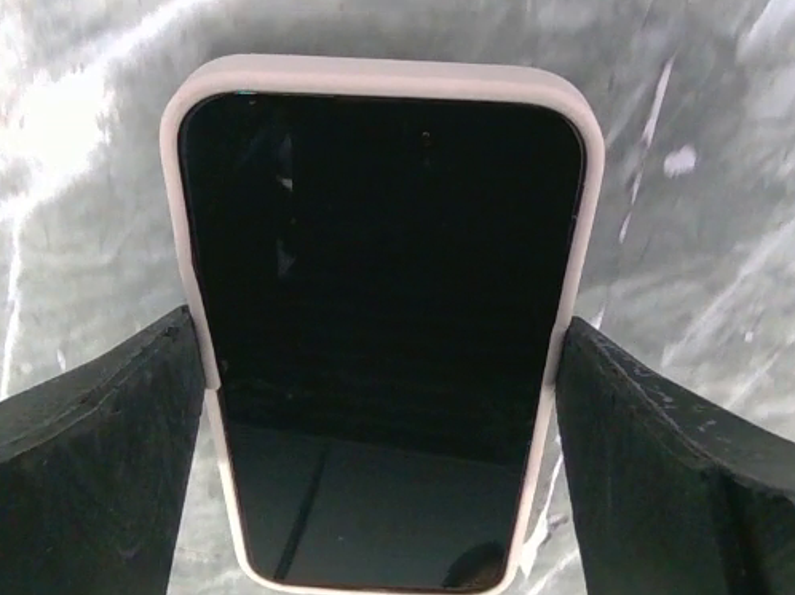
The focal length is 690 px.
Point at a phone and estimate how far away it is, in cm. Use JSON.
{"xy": [385, 181], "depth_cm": 11.9}
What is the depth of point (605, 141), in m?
0.141
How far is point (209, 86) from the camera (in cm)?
11.1
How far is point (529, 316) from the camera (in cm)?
13.5
